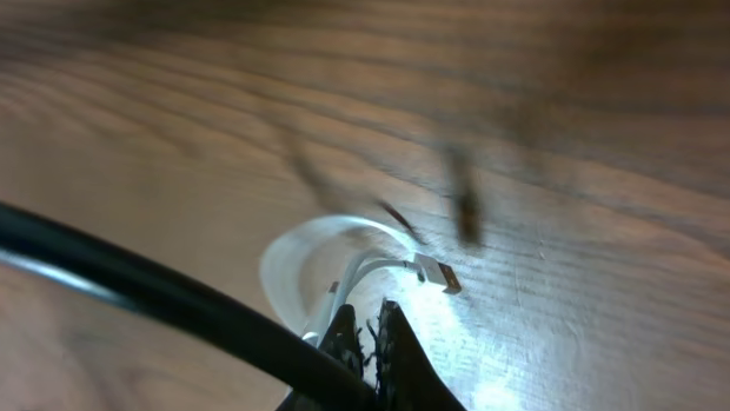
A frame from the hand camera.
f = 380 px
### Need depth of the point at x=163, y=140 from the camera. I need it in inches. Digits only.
9.4

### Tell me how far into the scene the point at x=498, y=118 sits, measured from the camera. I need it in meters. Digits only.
0.150

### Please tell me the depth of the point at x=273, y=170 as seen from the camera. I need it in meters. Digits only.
0.205

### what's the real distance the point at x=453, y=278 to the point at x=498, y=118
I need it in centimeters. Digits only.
7.3

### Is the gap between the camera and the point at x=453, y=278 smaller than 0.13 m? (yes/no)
No

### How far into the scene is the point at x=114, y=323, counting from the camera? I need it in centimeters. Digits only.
32.0

